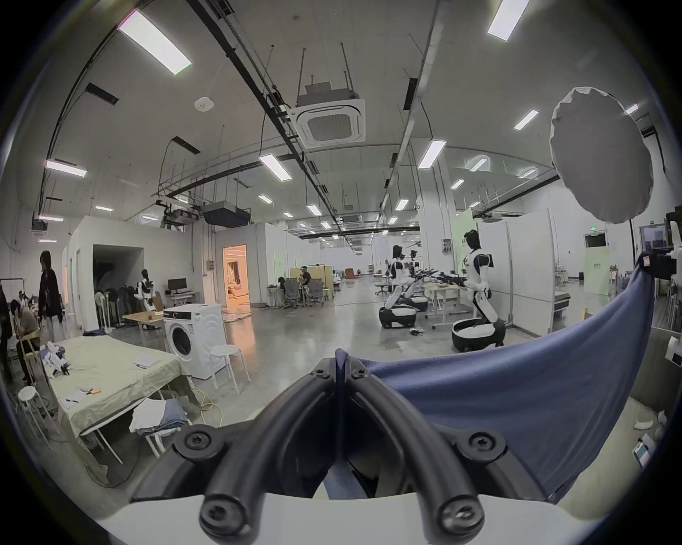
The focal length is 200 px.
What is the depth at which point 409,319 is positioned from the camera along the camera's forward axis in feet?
11.781

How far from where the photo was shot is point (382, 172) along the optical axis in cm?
741.3

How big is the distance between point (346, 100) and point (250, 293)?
695.4 cm

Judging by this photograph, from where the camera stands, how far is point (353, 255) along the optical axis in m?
8.409

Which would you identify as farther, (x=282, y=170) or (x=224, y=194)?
(x=224, y=194)

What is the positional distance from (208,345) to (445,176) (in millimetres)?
7236

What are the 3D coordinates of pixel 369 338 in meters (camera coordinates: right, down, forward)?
(0.498, 1.134, 3.366)

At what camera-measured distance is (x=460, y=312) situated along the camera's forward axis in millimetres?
4104

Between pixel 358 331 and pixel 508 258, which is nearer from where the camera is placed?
pixel 508 258

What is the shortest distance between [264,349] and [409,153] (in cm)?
703.9

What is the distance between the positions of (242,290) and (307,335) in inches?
198.01

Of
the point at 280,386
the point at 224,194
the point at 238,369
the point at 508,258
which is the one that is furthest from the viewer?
the point at 224,194

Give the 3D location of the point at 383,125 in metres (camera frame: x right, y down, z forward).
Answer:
(1.251, -4.353, 4.822)

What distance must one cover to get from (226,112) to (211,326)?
5039mm

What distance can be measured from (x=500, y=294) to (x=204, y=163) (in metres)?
9.072

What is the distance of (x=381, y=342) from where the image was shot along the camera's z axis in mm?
3134

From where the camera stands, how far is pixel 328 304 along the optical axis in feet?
22.980

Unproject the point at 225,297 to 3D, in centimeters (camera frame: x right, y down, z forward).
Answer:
(-460.2, 97.0, 714.5)

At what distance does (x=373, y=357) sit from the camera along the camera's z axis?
2.562 m

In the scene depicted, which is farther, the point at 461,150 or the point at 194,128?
the point at 461,150

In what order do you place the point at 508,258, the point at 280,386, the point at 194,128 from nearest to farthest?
the point at 280,386 → the point at 508,258 → the point at 194,128

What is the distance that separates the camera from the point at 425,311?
467.6cm

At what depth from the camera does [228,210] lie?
18.677 feet
